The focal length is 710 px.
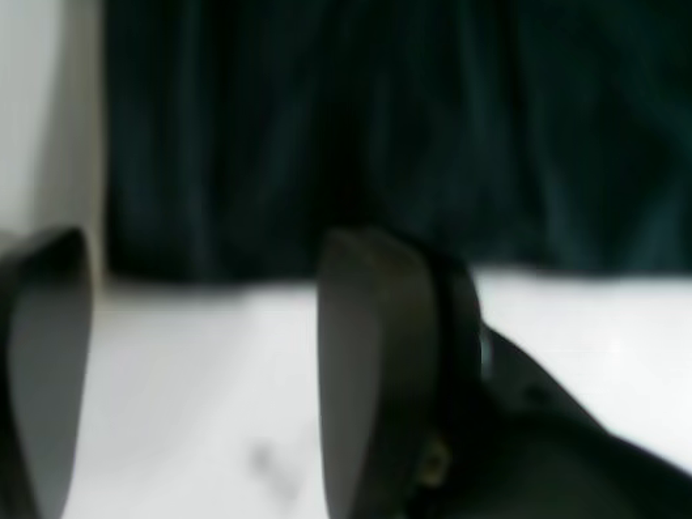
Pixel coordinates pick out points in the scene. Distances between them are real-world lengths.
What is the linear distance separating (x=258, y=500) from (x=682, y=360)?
11.1cm

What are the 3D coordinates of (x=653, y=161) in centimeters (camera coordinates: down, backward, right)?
(-2.2, -18.2, 6.9)

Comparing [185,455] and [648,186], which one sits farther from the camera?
[648,186]

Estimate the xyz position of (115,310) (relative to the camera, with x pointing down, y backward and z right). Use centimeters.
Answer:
(0.9, -12.7, -4.3)

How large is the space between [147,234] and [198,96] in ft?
0.093

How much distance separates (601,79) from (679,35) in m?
0.026

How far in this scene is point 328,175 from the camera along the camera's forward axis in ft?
0.477

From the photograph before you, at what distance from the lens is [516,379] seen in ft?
0.287

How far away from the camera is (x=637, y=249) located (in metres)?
0.181

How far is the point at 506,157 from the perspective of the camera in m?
0.165

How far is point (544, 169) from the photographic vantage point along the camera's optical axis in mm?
169

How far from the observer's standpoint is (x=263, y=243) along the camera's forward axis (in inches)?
5.47

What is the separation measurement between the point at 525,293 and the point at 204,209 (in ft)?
0.253

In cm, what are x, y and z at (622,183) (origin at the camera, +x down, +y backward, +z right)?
(-1.6, -17.8, 6.1)

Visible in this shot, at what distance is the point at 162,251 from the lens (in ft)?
0.427

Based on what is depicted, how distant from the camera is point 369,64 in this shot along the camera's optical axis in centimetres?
15.2

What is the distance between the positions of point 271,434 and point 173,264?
3.8 centimetres

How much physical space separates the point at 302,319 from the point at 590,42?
0.094m

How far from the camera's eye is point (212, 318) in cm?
13.4

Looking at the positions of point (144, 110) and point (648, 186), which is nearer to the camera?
point (144, 110)
